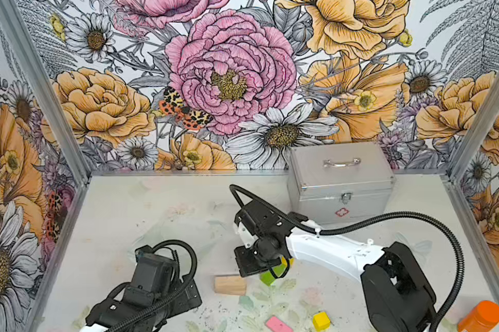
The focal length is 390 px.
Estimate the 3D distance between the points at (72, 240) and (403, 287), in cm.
87.7
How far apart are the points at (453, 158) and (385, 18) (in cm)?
54.4
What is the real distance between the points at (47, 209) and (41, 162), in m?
0.127
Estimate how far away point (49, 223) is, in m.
1.078
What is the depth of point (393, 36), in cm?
94.8
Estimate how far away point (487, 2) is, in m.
0.888
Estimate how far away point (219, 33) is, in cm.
93.8
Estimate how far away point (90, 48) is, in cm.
96.3
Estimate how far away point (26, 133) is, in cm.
97.4
